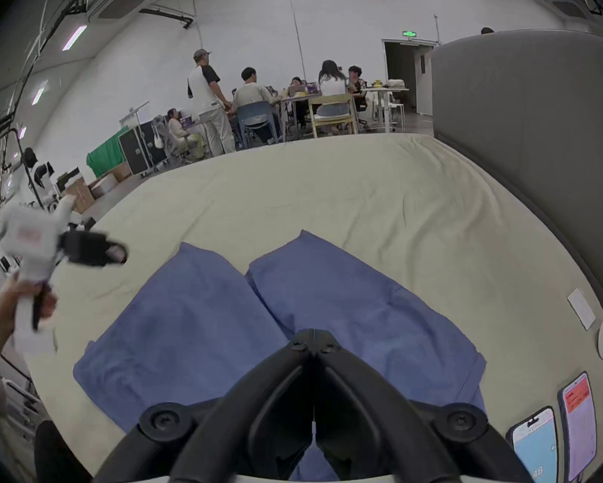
Prompt: How far is pixel [182, 136] from pixel [265, 213]?
[1] 1683 mm
[2] 3905 mm
[3] 2564 mm
Response: [2] 3905 mm

Prompt: What depth would a depth sensor at the camera report for pixel [250, 122]?
[1] 1902 mm
[2] 1357 mm
[3] 3740 mm
[4] 2667 mm
Response: [4] 2667 mm

Prompt: which is deeper pixel [330, 152] or pixel [265, 213]
[1] pixel [265, 213]
[2] pixel [330, 152]
Response: [2] pixel [330, 152]

